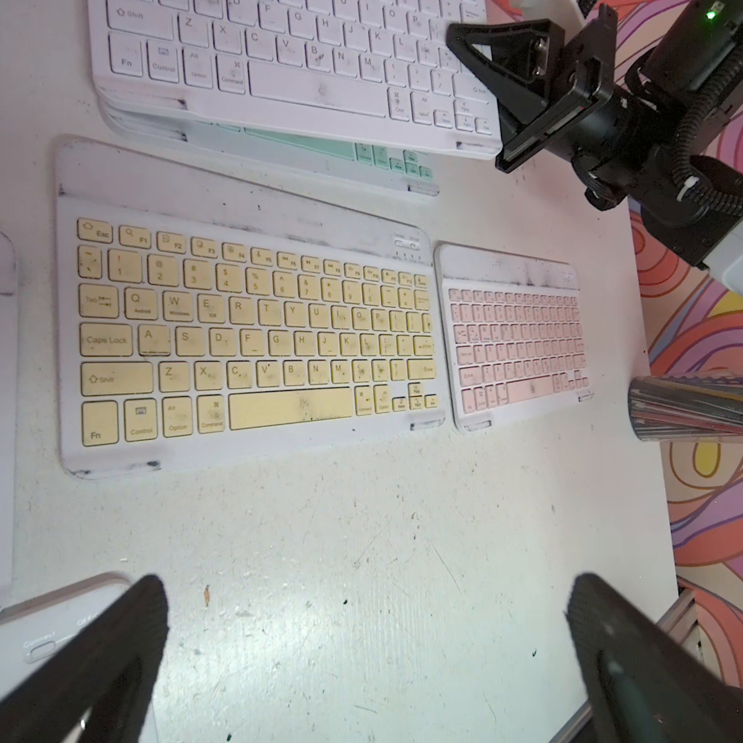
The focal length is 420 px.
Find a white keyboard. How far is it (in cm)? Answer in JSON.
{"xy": [350, 70], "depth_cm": 25.7}
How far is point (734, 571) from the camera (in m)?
0.589
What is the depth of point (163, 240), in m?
0.215
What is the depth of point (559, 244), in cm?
48.9
